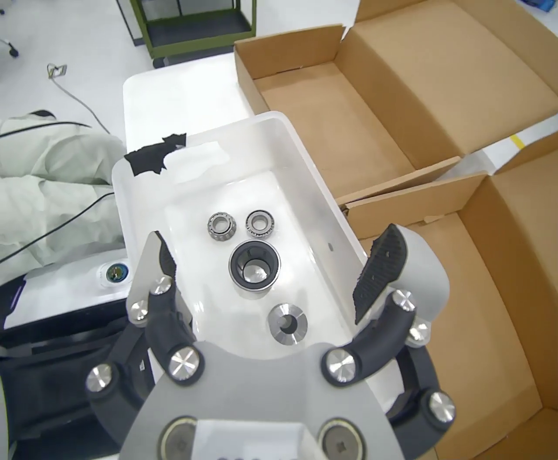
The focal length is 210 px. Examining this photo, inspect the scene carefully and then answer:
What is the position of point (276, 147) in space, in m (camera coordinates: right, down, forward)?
(0.005, -0.097, 0.273)

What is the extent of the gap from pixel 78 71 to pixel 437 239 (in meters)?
2.013

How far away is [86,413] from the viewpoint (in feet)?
1.351

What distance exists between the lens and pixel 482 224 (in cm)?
25.6

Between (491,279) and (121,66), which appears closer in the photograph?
(491,279)

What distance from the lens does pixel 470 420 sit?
20.3 centimetres

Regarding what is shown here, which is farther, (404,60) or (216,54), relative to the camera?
(216,54)

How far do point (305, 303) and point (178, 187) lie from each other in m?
0.223

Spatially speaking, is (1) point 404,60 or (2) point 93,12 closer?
(1) point 404,60

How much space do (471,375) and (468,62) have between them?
0.438 meters

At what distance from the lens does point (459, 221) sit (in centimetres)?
28.5

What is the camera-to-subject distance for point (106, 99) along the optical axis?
1.141 meters

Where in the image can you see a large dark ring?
(254,264)

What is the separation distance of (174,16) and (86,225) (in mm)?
1546

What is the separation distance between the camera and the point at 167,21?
1220 millimetres

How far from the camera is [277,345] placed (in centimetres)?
23.8

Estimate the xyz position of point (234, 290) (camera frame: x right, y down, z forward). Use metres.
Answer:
(-0.047, 0.086, 0.259)

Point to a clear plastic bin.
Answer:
[305, 156]

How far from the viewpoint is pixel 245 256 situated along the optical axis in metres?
0.222
